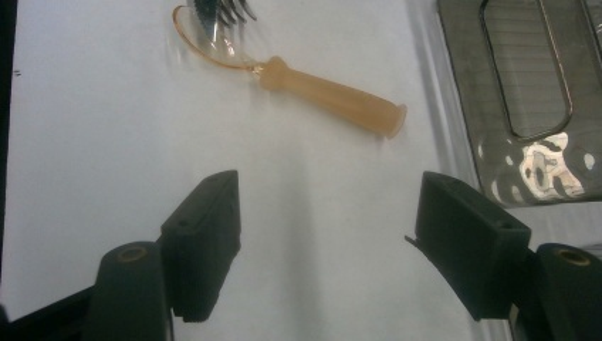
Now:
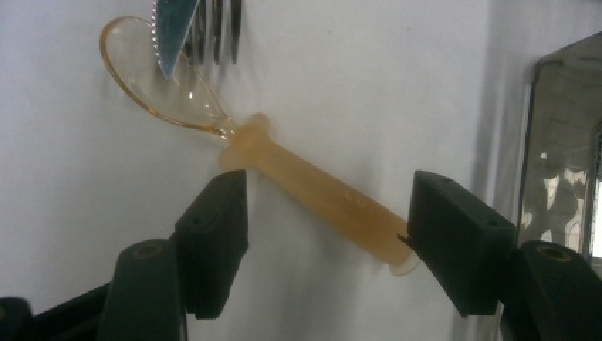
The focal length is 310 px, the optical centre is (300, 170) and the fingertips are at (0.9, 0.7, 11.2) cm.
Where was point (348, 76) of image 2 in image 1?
[322, 26]
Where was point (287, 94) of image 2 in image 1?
[288, 43]
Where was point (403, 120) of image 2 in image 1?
[366, 47]
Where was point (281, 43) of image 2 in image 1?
[274, 14]
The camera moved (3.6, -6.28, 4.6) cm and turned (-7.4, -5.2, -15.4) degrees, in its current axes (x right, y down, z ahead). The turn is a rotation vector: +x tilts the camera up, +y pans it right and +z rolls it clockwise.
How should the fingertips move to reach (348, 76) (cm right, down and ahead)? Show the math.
In image 1: (322, 26)
Lens distortion: small
Corrected for the turn = (322, 26) rotated by (7.4, 5.2, 15.4) degrees = (400, -12)
Disparity in y = -12 − 76 = -88 px
Pixels from centre = -12 − 170 = -182 px
Depth = (focal length × move down − pixels from centre × move ahead) / disparity = (310 × (-6.28) − (-182) × 4.6) / (-88) = (-1946.8 − (-837.2)) / (-88) = -1109.6 / (-88) = 12.6 cm
Right of the camera = (x − centre x) × depth / focal length = (348 − 300) × 12.6 / 310 = 2.0 cm
Down from the camera = (y − centre y) × depth / focal length = (76 − 170) × 12.6 / 310 = -3.8 cm
From the fingertips = (right, down, depth) − fingertips = (2.0, -3.8, 12.6) − (0.9, 0.7, 11.2) = (1.1, -4.5, 1.4) cm
Between the fingers? no
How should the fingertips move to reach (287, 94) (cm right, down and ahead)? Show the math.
In image 1: (288, 43)
Lens distortion: small
Corrected for the turn = (288, 43) rotated by (7.4, 5.2, 15.4) degrees = (358, -2)
Disparity in y = -2 − 94 = -96 px
Pixels from centre = -2 − 170 = -172 px
Depth = (focal length × move down − pixels from centre × move ahead) / disparity = (310 × (-6.28) − (-172) × 4.6) / (-96) = (-1946.8 − (-791.2)) / (-96) = -1155.6 / (-96) = 12.0 cm
Right of the camera = (x − centre x) × depth / focal length = (287 − 300) × 12.0 / 310 = -0.5 cm
Down from the camera = (y − centre y) × depth / focal length = (94 − 170) × 12.0 / 310 = -2.9 cm
From the fingertips = (right, down, depth) − fingertips = (-0.5, -2.9, 12.0) − (0.9, 0.7, 11.2) = (-1.4, -3.6, 0.8) cm
Between the fingers? no
